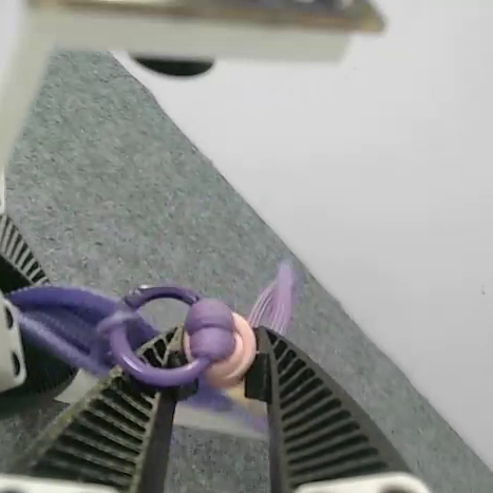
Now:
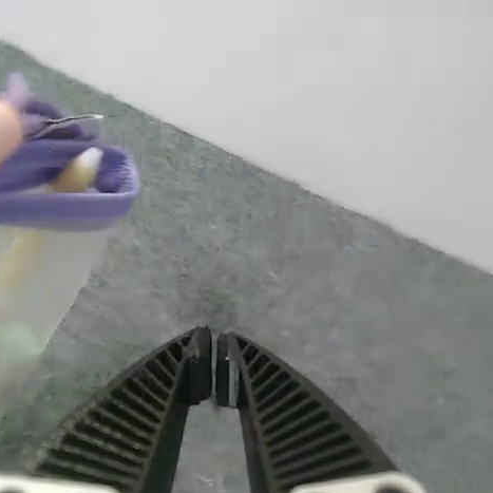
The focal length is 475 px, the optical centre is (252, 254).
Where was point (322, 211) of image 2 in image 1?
[353, 339]
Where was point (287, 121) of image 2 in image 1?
[355, 248]
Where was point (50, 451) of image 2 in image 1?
on the gripper
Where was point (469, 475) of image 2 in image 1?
out of view
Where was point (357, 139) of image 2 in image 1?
[411, 290]
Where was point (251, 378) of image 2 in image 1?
on the gripper
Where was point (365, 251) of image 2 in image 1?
[380, 394]
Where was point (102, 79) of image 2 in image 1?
[210, 145]
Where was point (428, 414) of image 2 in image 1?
out of view
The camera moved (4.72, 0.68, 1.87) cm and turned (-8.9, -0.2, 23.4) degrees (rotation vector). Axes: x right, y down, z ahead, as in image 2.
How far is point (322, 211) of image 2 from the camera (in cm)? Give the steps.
Same point in image 1: (353, 339)
Lens distortion: small
Without the rotation = (353, 339) rotated by (8.9, 0.2, -23.4) degrees = (364, 220)
Disparity in x = 364 - 322 = 42 px
Pixels from centre = 364 - 252 = 112 px
Depth = (focal length × move right - pixels from centre × move ahead) / disparity = (475 × 4.72 - 112 × 1.87) / 42 = (2242 - 209.44) / 42 = 2032.56 / 42 = 48.4 cm
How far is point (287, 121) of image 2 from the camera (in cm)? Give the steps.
Same point in image 1: (355, 248)
Lens distortion: small
Without the rotation = (355, 248) rotated by (8.9, 0.2, -23.4) degrees = (333, 133)
Disparity in x = 333 - 287 = 46 px
Pixels from centre = 333 - 252 = 81 px
Depth = (focal length × move right - pixels from centre × move ahead) / disparity = (475 × 4.72 - 81 × 1.87) / 46 = (2242 - 151.47) / 46 = 2090.53 / 46 = 45.4 cm
